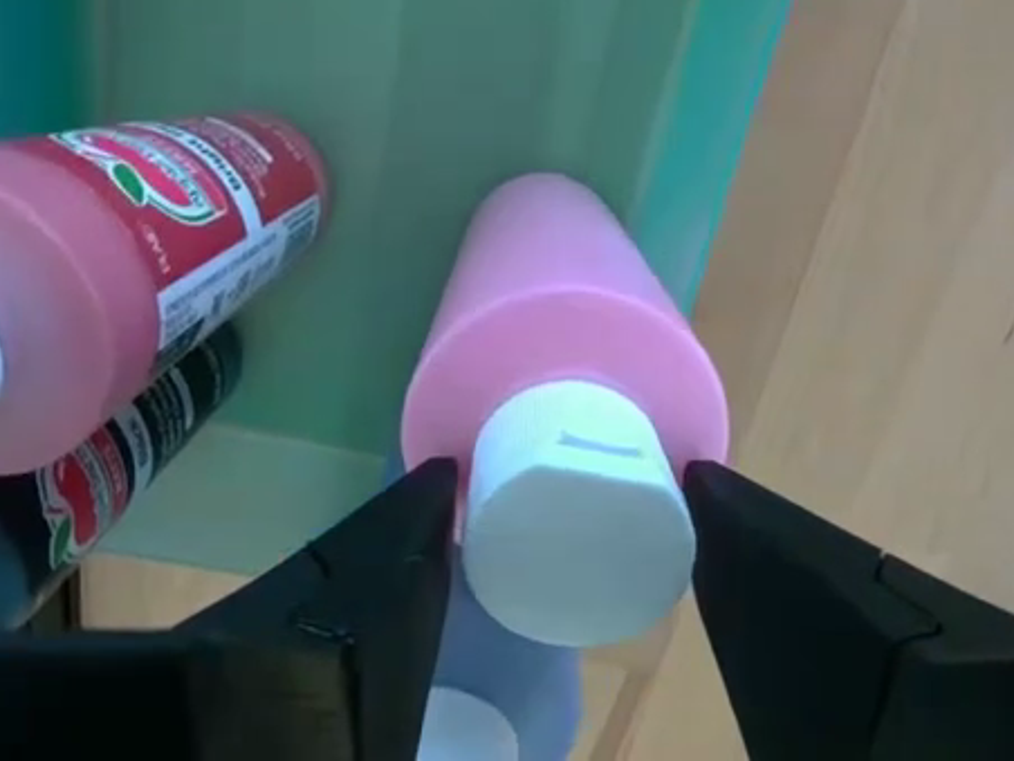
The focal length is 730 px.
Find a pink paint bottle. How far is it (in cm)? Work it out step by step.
Location: (566, 389)
Edge pixels: (419, 370), (723, 458)
Size in pixels = √((723 - 419)² + (458 - 370)²) = 316 px
Real size ≈ 4.9 cm
Distance from the camera = focal length · real size / size in pixels = 730 · 4.9 / 316 = 11.3 cm
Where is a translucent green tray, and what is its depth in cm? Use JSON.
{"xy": [465, 68], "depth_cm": 21.6}
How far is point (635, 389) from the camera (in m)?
0.109
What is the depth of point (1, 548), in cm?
13.6
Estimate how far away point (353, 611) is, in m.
0.062
